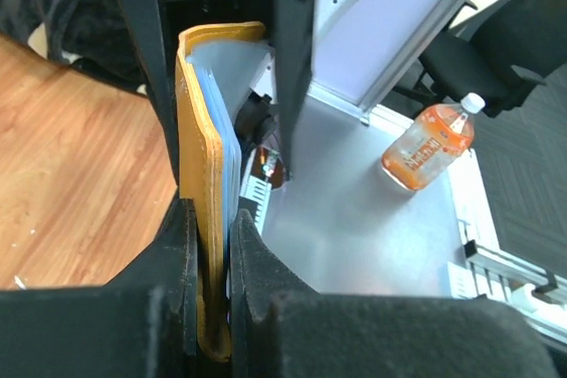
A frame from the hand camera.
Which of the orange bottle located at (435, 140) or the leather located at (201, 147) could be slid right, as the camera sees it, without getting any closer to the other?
The orange bottle
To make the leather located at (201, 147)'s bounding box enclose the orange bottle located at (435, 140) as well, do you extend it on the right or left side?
Right
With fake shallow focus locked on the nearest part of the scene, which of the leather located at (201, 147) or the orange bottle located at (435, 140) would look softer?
The orange bottle
